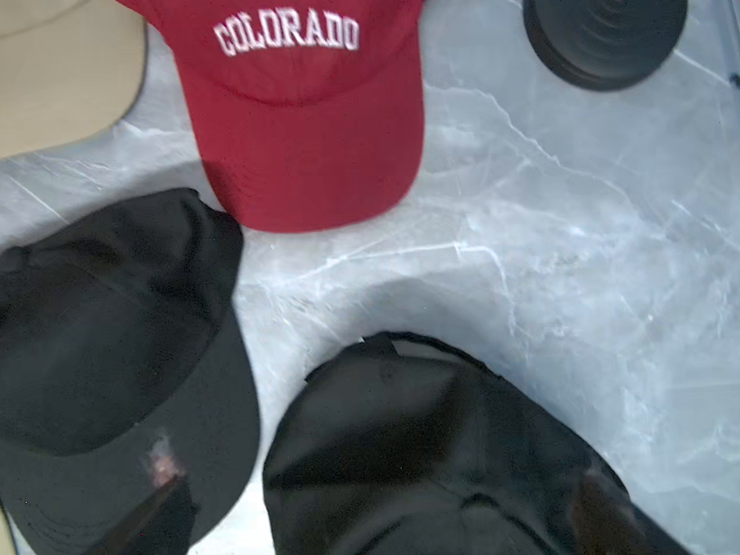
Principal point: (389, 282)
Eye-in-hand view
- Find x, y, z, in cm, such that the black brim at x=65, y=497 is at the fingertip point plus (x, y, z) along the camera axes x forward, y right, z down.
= (15.8, -20.7, 8.4)
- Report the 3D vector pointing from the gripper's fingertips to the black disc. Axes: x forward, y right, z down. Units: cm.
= (17.8, 15.3, -20.4)
